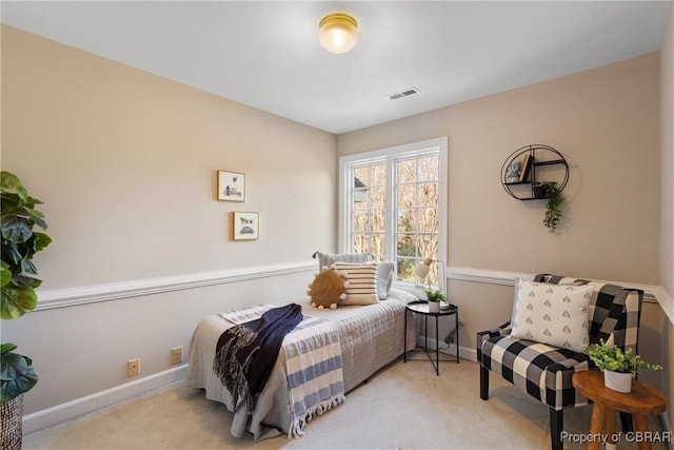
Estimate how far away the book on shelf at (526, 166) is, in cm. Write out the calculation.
Opposite edges: (530, 153), (522, 183)
Physical size ~ 25.5 cm
Size in the image = sqrt((530 - 522)**2 + (183 - 153)**2) = 31 px
Focal length ~ 310 px
Depth = focal length * physical size / size in the image = 310 * 25.5 / 31 = 255.0 cm
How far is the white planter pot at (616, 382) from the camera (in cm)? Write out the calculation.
Opposite edges: (603, 375), (633, 375)
Physical size ~ 14.9 cm
Size in the image = 633 - 603 = 30 px
Depth = focal length * physical size / size in the image = 310 * 14.9 / 30 = 154.0 cm
